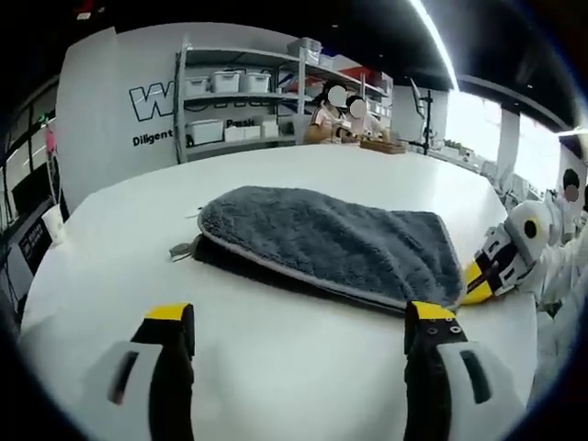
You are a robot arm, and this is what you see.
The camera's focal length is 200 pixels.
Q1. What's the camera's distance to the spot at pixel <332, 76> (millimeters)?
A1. It's 2657 millimeters away.

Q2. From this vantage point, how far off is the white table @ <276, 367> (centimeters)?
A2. 11.2 centimeters.

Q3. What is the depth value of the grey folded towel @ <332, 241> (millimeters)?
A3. Close to 205 millimeters.

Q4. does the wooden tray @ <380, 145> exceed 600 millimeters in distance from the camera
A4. yes

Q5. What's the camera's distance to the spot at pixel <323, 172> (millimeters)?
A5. I'd estimate 590 millimeters.

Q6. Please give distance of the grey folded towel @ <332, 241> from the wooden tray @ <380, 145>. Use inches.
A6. Around 48.8 inches, point to point.

